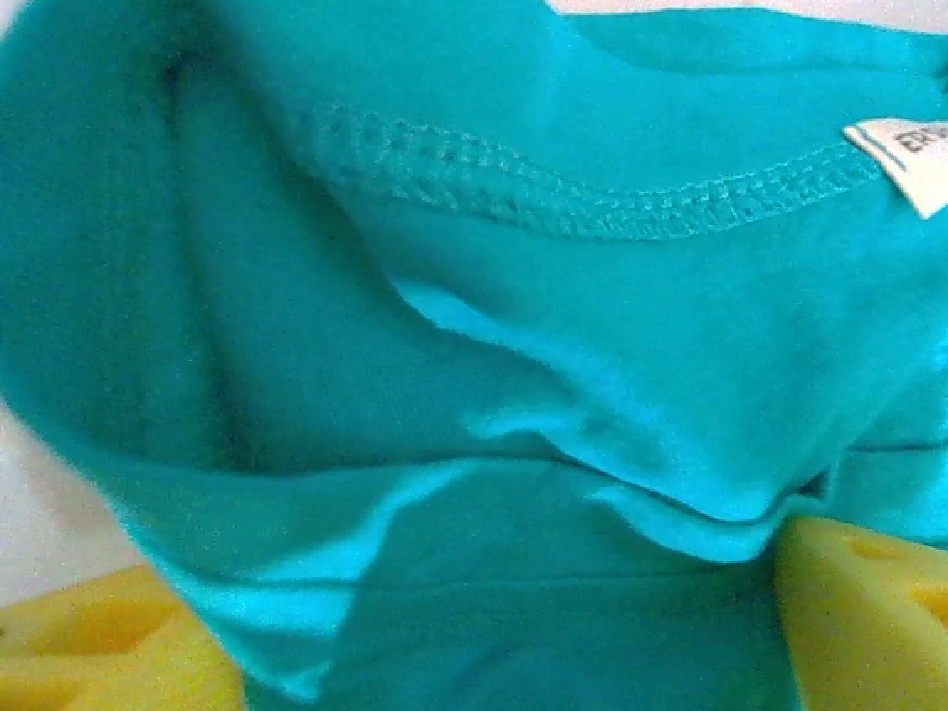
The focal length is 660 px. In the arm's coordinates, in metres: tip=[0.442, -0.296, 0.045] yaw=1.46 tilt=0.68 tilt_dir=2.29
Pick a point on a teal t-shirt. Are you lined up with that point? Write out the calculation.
Teal t-shirt: pixel (454, 315)
Spot straight below the gripper: (550, 552)
Error right in the image ≈ -0.020 m
Error up in the image ≈ 0.033 m
Image right, in the arm's axes = (cos(yaw), sin(yaw)) = (cos(1.46), sin(1.46)) = (0.111, 0.994)
Image up, in the arm's axes = (-sin(yaw), cos(yaw)) = (-0.994, 0.111)
Move = error right * image right + error up * image up = -0.020 * (0.111, 0.994) + 0.033 * (-0.994, 0.111) = (-0.035, -0.016) m
Target = tip + move = (0.442, -0.296) + (-0.035, -0.016) = (0.407, -0.312) m
Length of the move = sqrt((-0.035)^2 + (-0.016)^2) = 0.038 m
Lined up (within 0.02 m)? 0.038 >= 0.02, so no
